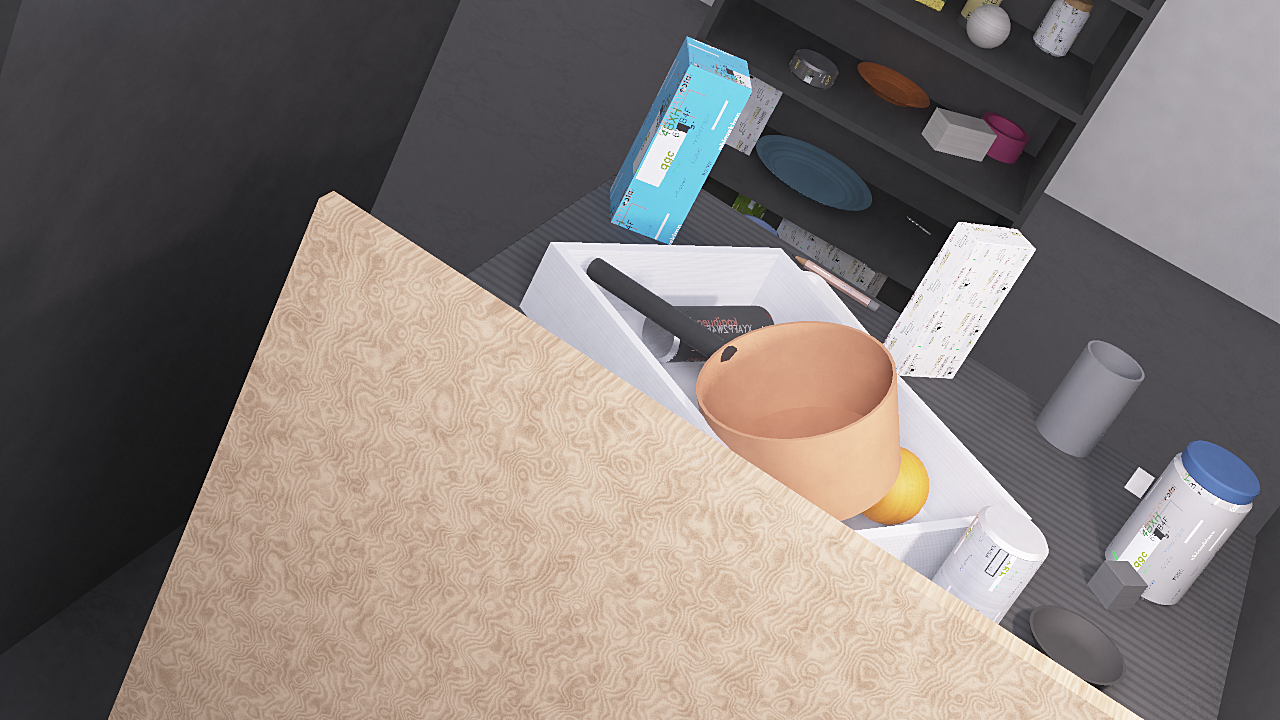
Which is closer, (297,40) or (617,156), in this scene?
(297,40)

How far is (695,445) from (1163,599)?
71.5 centimetres

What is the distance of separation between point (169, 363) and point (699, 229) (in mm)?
590

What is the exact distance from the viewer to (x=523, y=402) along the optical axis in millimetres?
1319

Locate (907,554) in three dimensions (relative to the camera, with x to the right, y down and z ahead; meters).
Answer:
(0.227, 0.165, 1.588)

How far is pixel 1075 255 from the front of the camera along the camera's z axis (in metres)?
4.437

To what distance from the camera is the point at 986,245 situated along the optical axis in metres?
1.878

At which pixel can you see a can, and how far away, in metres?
[993, 561], 1.530 metres

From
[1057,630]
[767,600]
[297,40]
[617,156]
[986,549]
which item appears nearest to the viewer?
[767,600]

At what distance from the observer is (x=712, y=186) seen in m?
3.736

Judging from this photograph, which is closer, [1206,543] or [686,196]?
[1206,543]

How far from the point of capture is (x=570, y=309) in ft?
5.525

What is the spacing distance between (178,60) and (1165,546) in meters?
1.009

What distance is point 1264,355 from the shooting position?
4445mm

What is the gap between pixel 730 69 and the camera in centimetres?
189.6

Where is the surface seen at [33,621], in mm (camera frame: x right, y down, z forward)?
(-681, 294, 2100)

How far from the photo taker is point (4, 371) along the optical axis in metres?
1.681

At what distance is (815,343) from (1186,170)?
317.5 cm

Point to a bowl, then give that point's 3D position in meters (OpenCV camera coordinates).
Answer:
(1077, 645), at (0.392, 0.256, 1.677)
